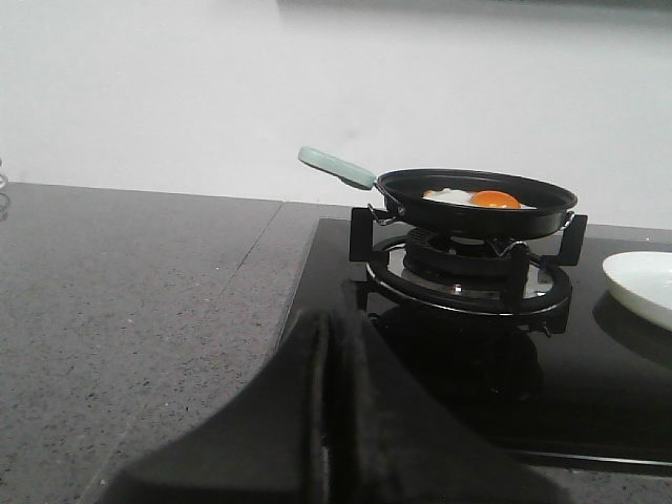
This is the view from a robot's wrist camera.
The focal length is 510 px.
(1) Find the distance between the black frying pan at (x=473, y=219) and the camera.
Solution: 37.3 centimetres.
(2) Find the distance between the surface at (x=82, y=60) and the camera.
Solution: 70.8 centimetres.
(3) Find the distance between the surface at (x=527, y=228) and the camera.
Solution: 37.8 centimetres.
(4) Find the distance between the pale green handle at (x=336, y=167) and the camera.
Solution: 38.1 centimetres.
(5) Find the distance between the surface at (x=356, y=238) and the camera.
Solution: 45.4 centimetres.
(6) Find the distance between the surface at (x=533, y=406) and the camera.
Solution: 28.6 centimetres.
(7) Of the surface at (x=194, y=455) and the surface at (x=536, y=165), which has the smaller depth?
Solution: The surface at (x=194, y=455) is closer.
